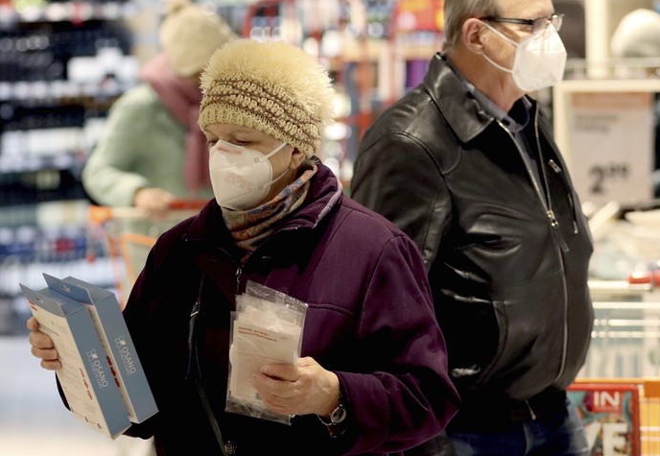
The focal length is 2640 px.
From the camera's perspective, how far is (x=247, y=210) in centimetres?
423

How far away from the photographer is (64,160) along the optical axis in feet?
63.9

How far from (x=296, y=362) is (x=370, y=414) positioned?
257mm

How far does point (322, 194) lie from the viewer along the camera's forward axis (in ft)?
14.0

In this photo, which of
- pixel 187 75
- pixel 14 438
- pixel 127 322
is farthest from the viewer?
pixel 14 438

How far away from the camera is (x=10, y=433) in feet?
43.9

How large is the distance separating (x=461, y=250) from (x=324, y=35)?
15218mm

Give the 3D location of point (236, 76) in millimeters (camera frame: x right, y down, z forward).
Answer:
(-149, -241, 4192)

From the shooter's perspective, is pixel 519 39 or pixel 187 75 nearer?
pixel 519 39

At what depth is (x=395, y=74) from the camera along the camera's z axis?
686 inches

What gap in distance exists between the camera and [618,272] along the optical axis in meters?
7.03

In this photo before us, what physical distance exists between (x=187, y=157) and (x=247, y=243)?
6.43 meters

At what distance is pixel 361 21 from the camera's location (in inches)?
606

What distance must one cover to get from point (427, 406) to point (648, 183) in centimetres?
418

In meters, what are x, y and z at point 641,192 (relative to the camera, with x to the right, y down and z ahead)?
(0.97, -0.11, 8.20)

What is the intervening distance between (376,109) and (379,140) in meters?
11.7

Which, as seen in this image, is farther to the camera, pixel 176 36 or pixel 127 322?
pixel 176 36

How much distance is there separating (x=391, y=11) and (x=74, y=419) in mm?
7750

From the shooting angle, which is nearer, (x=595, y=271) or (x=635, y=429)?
(x=635, y=429)

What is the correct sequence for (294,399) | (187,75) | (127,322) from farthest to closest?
(187,75) → (127,322) → (294,399)

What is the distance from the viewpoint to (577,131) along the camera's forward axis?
26.8 ft

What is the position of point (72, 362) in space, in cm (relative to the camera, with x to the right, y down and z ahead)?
(-40, 21, 408)

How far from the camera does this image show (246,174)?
4155 mm
